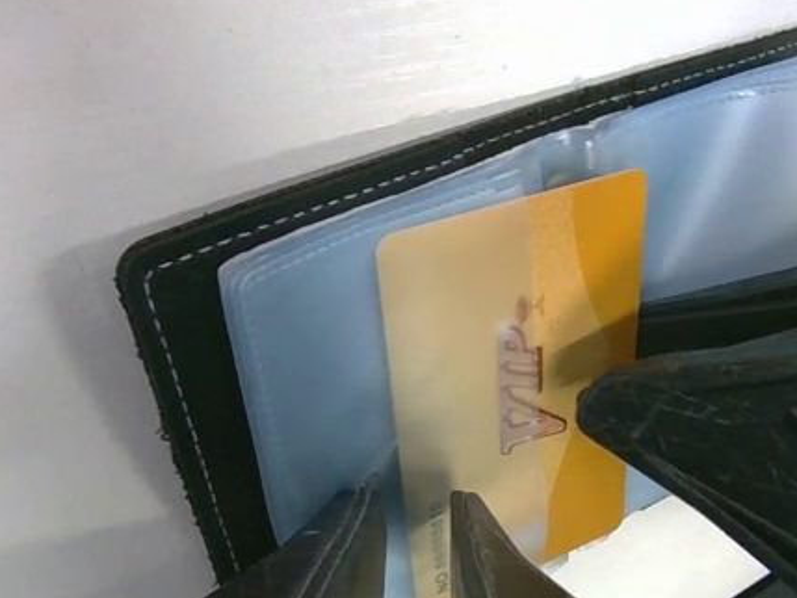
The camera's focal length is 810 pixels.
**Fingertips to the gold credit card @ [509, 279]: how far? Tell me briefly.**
0.045 metres, roughly.

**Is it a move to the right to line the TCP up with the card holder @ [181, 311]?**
no

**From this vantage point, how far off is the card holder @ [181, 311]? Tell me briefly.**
Depth: 0.117 metres.

